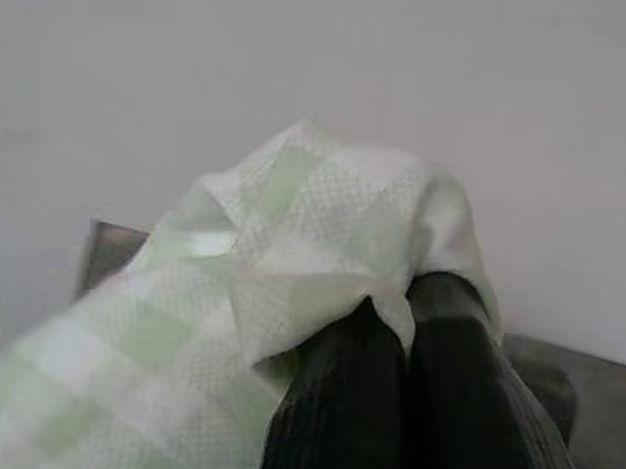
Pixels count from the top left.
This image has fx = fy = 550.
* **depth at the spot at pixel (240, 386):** 87 millimetres
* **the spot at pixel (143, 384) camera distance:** 95 millimetres
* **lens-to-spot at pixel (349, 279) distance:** 77 millimetres
